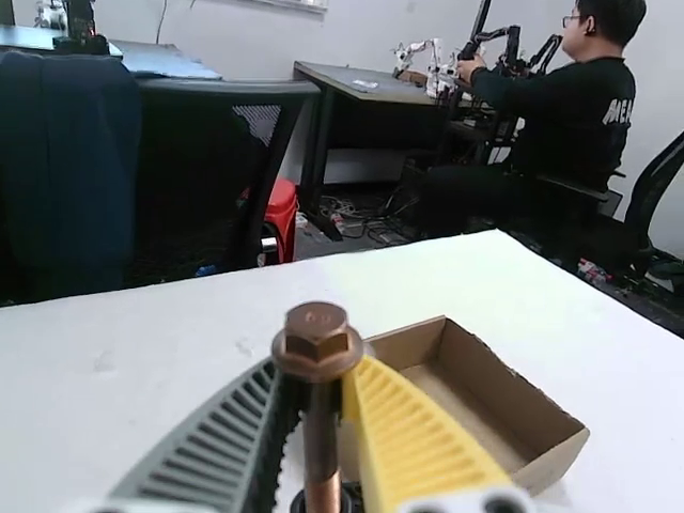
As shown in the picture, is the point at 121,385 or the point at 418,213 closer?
the point at 121,385

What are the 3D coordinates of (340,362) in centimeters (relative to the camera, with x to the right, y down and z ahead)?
(-0.1, 2.2, 10.3)

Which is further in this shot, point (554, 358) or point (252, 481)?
point (554, 358)

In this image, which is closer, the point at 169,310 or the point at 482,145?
the point at 169,310

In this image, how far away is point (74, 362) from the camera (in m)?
0.372

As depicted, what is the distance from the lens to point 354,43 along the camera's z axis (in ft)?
7.399

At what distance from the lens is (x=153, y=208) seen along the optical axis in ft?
1.929

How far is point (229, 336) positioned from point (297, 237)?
5.032 feet

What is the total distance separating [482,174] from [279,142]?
48.67 inches

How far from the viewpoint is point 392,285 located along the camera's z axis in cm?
54.8

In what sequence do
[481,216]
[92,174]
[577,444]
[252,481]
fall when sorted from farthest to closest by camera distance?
1. [481,216]
2. [92,174]
3. [577,444]
4. [252,481]

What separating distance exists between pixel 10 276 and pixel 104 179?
5.26 inches

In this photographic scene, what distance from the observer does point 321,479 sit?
0.138 m

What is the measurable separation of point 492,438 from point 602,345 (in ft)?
0.736

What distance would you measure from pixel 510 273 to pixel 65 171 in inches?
20.08

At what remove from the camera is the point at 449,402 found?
0.395 meters

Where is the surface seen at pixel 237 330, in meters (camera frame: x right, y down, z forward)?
(-0.094, 0.065, 0.431)

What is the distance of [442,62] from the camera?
92.57 inches

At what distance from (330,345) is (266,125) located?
0.572 metres

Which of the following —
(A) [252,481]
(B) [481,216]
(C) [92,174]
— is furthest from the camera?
(B) [481,216]

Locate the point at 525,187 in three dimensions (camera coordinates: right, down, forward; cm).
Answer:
(61.7, -23.8, 163.4)

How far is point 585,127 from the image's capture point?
1.445m

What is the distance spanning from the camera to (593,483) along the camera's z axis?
0.354 meters
